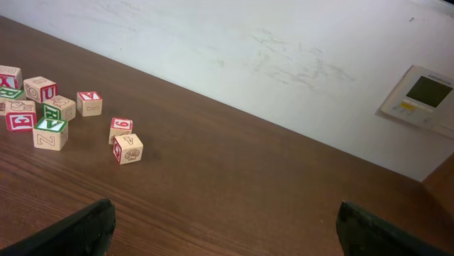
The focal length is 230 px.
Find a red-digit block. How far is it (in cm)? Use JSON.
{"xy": [121, 128], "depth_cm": 34.7}
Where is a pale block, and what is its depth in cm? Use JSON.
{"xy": [128, 148], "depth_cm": 31.9}
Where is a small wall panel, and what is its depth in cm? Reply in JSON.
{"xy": [420, 98], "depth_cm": 55.0}
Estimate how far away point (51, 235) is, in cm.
6.3
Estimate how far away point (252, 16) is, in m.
0.534
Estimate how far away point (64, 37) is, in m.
0.621
